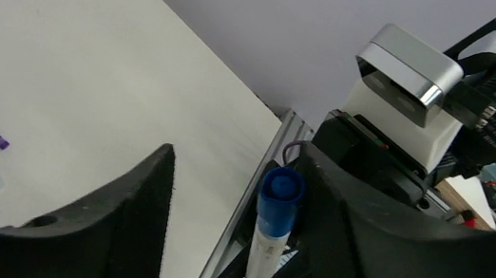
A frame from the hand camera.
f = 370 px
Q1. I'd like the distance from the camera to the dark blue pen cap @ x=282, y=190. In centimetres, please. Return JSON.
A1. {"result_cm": 13.3}

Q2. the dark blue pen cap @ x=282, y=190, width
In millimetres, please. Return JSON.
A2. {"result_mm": 14}

